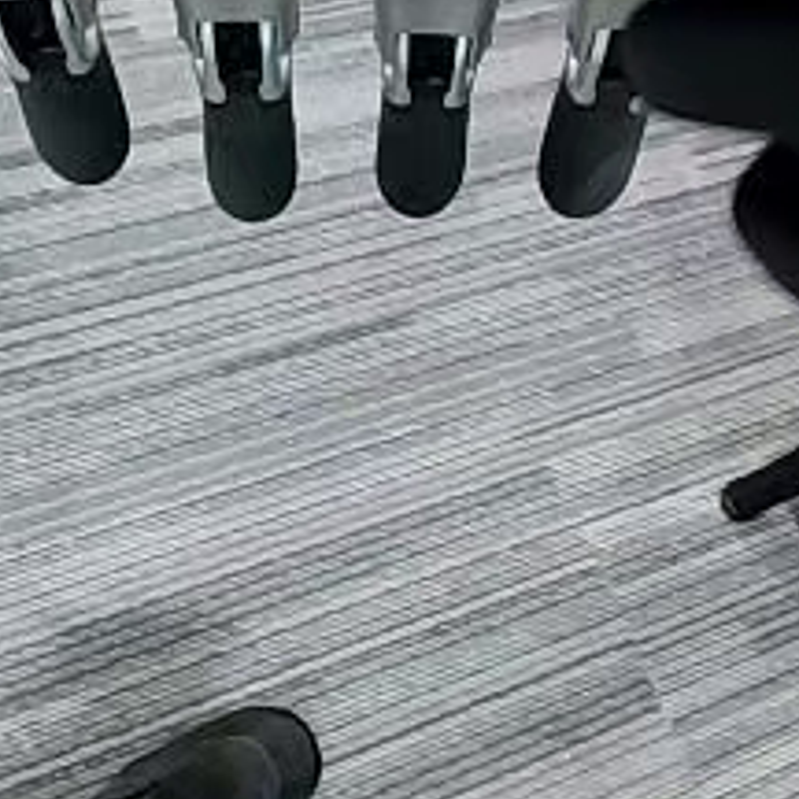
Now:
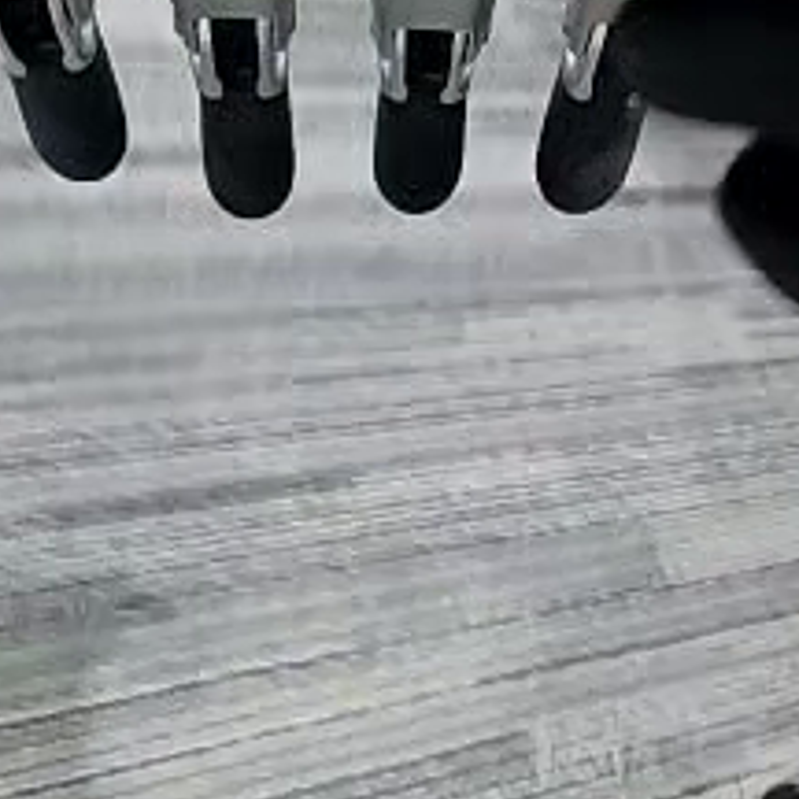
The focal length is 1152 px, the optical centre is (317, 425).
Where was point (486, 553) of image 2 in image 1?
[510, 354]
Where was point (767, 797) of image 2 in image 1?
[725, 490]
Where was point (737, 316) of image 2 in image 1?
[689, 155]
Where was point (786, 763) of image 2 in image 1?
[739, 467]
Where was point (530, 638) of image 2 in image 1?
[545, 407]
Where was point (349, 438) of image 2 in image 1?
[400, 290]
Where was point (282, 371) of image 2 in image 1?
[355, 249]
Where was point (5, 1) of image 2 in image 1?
on the gripper
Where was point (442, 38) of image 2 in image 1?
on the gripper
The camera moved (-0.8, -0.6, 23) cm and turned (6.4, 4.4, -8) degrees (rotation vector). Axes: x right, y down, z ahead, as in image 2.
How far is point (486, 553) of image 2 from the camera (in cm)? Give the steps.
Match in image 1: (510, 354)
Lens distortion: small
With the camera's turn undone = (510, 354) rotated by (-6.4, -4.4, 8) degrees = (419, 504)
Parallax in x = 419 - 486 = -67 px
Pixels from centre = 419 - 317 = 102 px
Depth = (focal length * move right - pixels from centre * move ahead) / parallax = (1152 * (-0.8) - 102 * 23) / (-67) = (-921.6 - 2346) / (-67) = -3267.6 / (-67) = 48.8 cm
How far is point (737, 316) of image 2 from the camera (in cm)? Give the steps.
Match in image 1: (689, 155)
Lens distortion: small
With the camera's turn undone = (689, 155) rotated by (-6.4, -4.4, 8) degrees = (612, 338)
Parallax in x = 612 - 737 = -125 px
Pixels from centre = 612 - 317 = 295 px
Depth = (focal length * move right - pixels from centre * move ahead) / parallax = (1152 * (-0.8) - 295 * 23) / (-125) = (-921.6 - 6785) / (-125) = -7706.6 / (-125) = 61.7 cm
